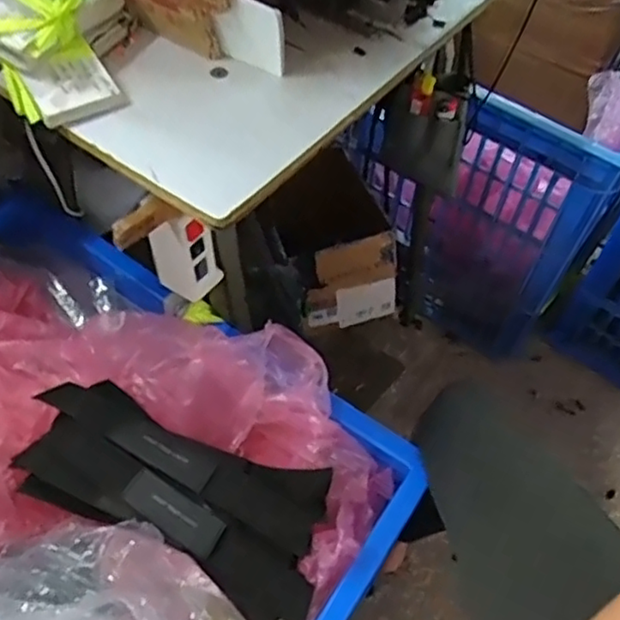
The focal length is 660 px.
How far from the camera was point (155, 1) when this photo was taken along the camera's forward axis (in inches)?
21.82

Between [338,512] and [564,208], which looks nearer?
[338,512]

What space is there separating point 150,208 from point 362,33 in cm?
25.2

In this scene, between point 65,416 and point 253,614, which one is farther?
point 65,416

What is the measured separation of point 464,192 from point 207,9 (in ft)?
2.073

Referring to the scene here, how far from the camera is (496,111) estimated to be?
2.913ft

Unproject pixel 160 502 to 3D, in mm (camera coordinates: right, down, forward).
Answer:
(-139, 180, 607)

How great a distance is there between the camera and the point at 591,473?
3.578ft

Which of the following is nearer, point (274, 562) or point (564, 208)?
point (274, 562)

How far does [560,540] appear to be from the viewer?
677mm

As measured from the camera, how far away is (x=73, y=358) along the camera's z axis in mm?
706

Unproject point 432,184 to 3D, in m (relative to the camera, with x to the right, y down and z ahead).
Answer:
(0.178, -0.180, 0.958)

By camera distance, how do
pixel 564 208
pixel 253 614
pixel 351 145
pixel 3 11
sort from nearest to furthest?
pixel 3 11 → pixel 253 614 → pixel 564 208 → pixel 351 145

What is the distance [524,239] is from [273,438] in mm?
557

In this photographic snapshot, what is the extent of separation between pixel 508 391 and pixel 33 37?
3.135 ft

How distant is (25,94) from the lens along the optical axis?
503 mm

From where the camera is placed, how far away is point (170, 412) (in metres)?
0.665

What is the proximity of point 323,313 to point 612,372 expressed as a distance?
57.4 centimetres

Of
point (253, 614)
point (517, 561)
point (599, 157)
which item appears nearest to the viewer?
point (253, 614)

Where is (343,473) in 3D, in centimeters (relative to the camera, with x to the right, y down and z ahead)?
(3.3, 15.9, 62.9)

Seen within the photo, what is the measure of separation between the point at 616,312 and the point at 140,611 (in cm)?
93.9

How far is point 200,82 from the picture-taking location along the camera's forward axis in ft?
1.827

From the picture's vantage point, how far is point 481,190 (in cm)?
103.9
